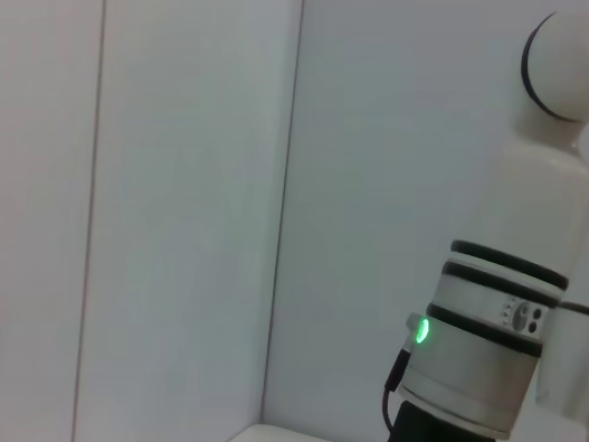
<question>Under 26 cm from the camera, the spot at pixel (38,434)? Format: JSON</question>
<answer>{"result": false}</answer>
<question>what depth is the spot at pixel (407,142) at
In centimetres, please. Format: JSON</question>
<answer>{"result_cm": 81.9}</answer>
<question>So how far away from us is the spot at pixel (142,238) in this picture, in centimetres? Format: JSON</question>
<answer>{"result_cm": 58.0}</answer>
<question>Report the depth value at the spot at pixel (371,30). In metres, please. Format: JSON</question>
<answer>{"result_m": 0.826}</answer>
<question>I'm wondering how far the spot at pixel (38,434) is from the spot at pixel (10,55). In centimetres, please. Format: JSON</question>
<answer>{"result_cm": 26.7}</answer>
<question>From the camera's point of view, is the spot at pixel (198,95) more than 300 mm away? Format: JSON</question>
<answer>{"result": true}</answer>
